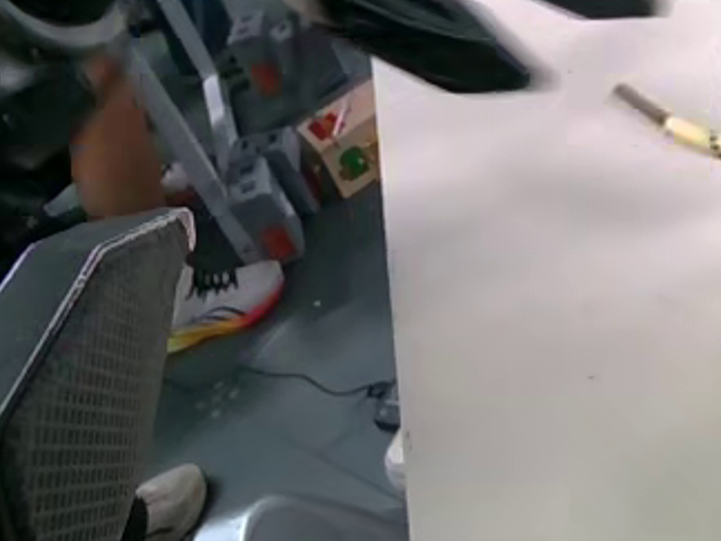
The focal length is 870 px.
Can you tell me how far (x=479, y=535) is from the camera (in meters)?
0.30

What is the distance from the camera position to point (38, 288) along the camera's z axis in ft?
0.25

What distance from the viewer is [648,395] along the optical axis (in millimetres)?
305

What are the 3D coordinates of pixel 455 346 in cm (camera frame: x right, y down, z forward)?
(4.0, 3.1, 36.2)

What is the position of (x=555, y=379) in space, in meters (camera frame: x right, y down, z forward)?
(0.074, 0.041, 0.329)

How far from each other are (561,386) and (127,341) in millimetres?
263

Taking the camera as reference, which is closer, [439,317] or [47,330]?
[47,330]

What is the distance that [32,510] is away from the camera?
2.61 inches

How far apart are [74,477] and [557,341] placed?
28.6cm

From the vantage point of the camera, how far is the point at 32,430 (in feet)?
0.22

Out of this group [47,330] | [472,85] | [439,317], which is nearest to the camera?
[47,330]

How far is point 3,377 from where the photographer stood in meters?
0.07

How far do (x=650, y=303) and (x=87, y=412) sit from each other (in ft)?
0.95

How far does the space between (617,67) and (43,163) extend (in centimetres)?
28.9

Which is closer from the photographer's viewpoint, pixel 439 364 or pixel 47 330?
pixel 47 330

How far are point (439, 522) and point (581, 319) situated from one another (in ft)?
0.32

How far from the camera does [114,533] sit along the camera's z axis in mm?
81

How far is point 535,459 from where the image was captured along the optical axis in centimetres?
31.0

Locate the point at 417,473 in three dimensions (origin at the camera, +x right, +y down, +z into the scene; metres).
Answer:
(0.022, 0.075, 0.328)

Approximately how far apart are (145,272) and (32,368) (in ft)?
0.08

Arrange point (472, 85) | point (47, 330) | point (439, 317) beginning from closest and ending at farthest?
point (47, 330) < point (472, 85) < point (439, 317)

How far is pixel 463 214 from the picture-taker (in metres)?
0.41
